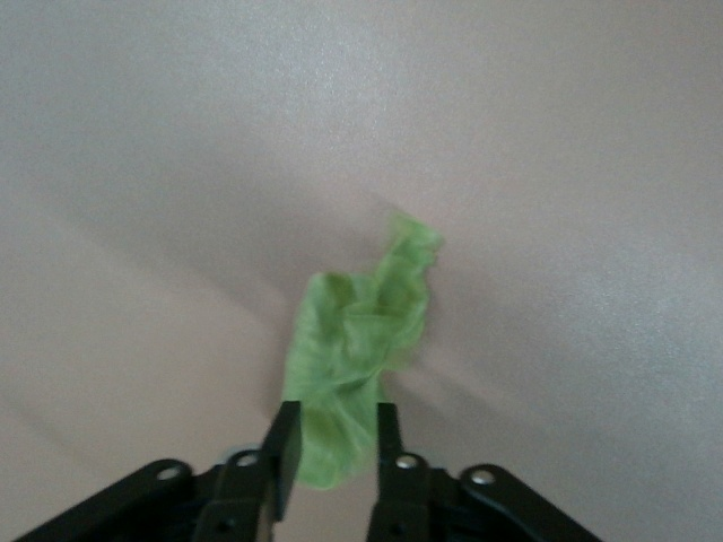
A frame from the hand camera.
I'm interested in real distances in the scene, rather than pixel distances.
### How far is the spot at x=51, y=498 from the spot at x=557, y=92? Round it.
Close to 39 cm.

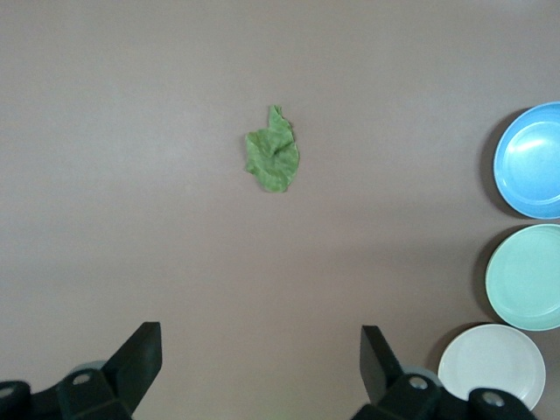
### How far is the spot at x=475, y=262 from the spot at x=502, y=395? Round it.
Close to 60 cm.

